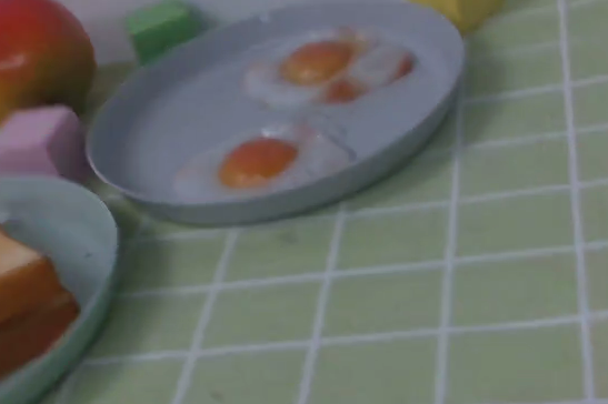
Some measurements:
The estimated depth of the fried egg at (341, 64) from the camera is fifty-one centimetres.
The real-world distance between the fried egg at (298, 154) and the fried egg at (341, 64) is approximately eight centimetres.
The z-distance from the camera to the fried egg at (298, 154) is forty-six centimetres.
